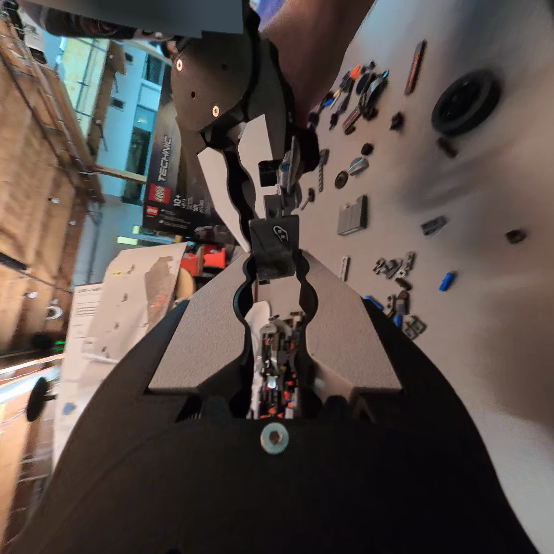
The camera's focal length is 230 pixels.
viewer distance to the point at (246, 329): 3 inches.
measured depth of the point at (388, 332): 3 inches.
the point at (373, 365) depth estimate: 3 inches.
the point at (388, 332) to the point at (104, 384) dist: 3 inches.
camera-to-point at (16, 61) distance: 146 inches.
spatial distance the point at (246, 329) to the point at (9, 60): 256 inches.
